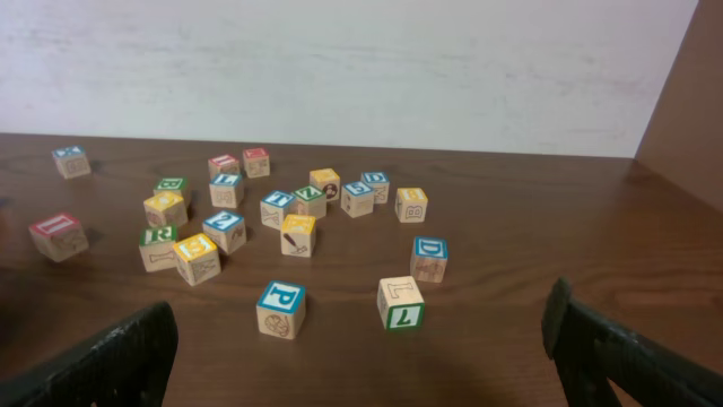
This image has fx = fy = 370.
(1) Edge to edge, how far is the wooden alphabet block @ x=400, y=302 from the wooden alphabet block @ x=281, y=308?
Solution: roughly 58 mm
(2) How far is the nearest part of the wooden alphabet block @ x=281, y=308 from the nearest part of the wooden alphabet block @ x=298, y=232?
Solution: roughly 72 mm
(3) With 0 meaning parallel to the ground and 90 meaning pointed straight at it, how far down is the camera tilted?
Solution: roughly 31°
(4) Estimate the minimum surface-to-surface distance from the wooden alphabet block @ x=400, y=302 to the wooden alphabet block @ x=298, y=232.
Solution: roughly 91 mm
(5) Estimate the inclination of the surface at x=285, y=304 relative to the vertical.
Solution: roughly 88°
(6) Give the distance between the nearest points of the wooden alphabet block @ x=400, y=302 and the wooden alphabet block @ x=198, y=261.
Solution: roughly 146 mm
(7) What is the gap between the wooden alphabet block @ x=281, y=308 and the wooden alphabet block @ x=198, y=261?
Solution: roughly 69 mm
